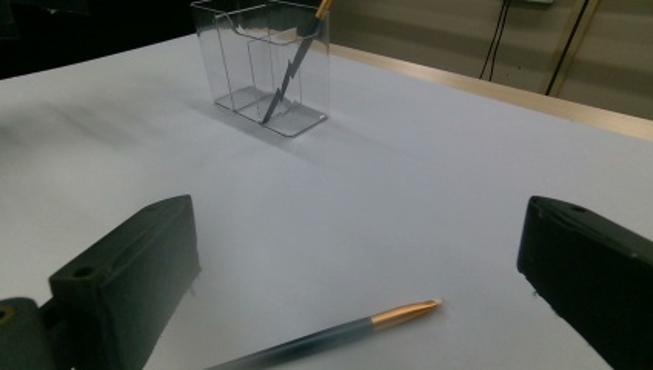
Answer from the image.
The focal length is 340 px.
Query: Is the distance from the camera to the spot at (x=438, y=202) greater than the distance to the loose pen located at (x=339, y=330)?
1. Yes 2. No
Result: 1. Yes
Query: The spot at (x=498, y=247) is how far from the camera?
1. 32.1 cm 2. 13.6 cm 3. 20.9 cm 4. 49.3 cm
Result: 3. 20.9 cm
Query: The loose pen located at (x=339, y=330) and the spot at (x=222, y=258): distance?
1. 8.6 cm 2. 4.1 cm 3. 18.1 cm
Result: 1. 8.6 cm
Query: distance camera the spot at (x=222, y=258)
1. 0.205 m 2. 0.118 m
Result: 1. 0.205 m
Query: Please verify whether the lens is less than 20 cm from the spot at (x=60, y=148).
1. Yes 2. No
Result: 2. No
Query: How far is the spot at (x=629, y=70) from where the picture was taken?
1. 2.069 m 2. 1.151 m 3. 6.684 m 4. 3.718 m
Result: 2. 1.151 m
